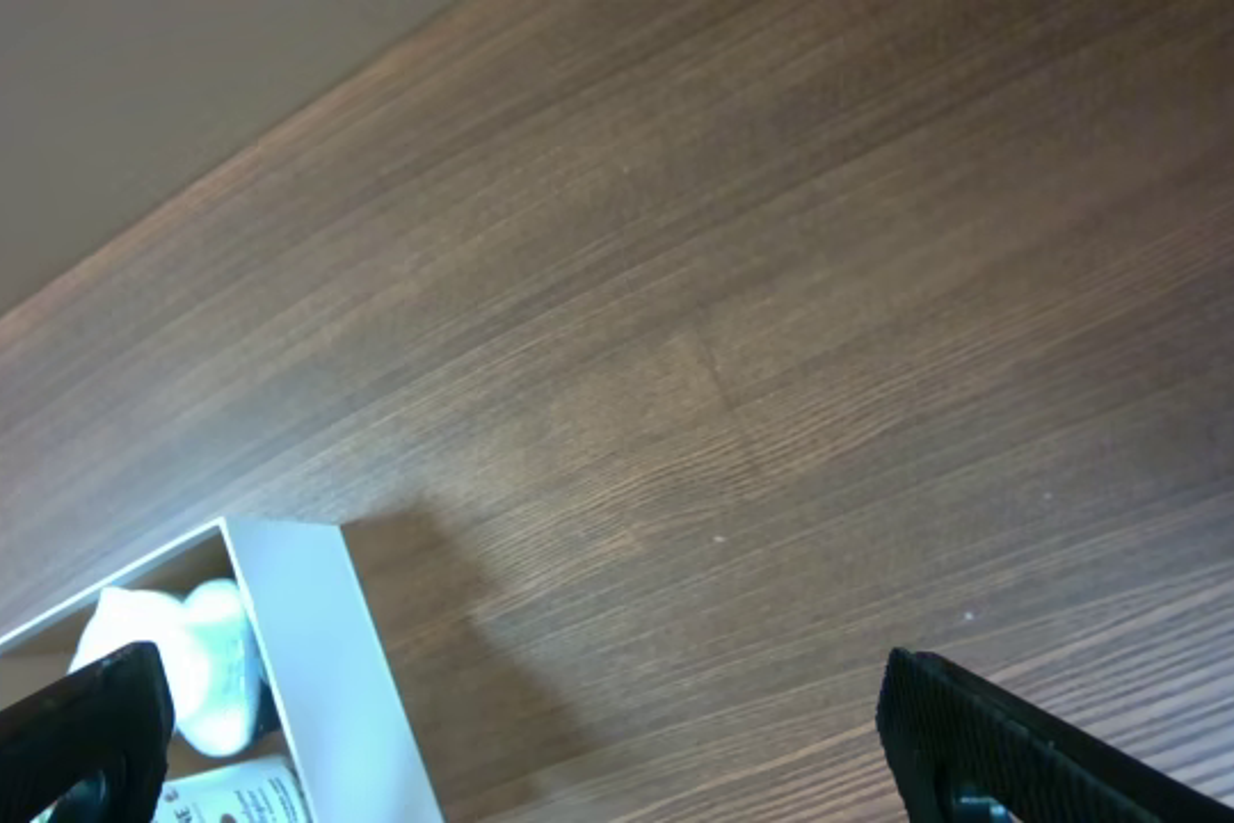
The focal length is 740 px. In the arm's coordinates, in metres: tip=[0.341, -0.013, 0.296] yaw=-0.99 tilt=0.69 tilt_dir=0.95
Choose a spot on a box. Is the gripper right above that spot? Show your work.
Box: pixel (346, 739)
Spot straight below the gripper: (715, 598)
Offset right in the image ≈ -0.176 m
Offset up in the image ≈ -0.068 m
Image right, in the arm's axes = (cos(yaw), sin(yaw)) = (cos(-0.99), sin(-0.99)) = (0.549, -0.836)
Image up, in the arm's axes = (-sin(yaw), cos(yaw)) = (0.836, 0.549)
Move = offset right × image right + offset up × image up = -0.176 × (0.549, -0.836) + (-0.068) × (0.836, 0.549) = (-0.153, 0.110) m
Goal = tip + move = (0.341, -0.013) + (-0.153, 0.110) = (0.188, 0.097) m
Length of the move = √((-0.153)² + 0.110²) = 0.188 m
Lined up (within 0.02 m)? 0.188 ≥ 0.02, so no
